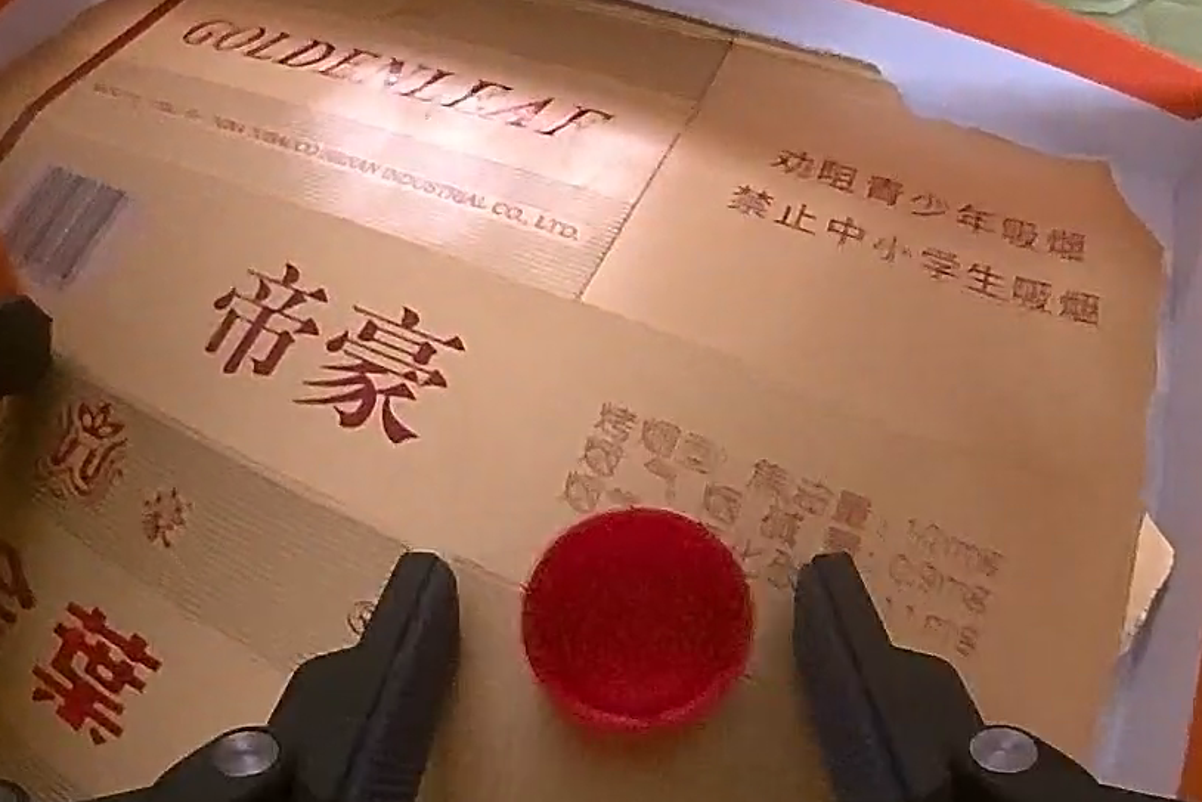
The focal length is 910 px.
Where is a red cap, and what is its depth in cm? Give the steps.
Location: (635, 618)
Edges: (520, 621), (753, 621)
Span in the image = 753 - 520 = 233 px
True span ~ 3.0 cm
Distance from the camera = focal length * true span / span in the image = 910 * 3.0 / 233 = 11.7 cm
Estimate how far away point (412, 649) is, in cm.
9.9
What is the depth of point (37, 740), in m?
0.113
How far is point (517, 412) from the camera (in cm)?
14.3
